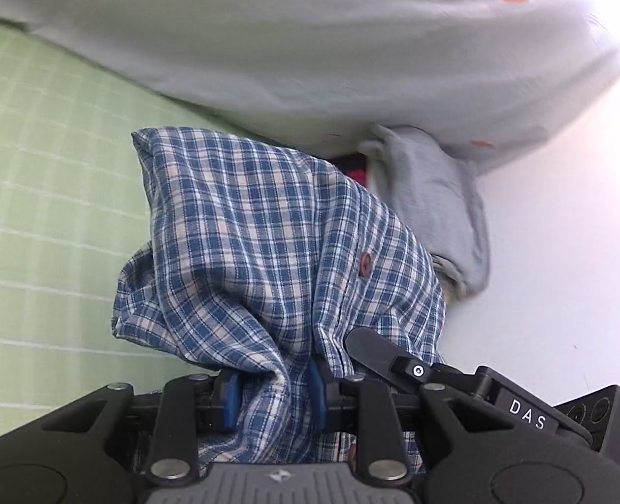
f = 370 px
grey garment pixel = column 437, row 208
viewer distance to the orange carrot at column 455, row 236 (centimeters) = no orange carrot visible
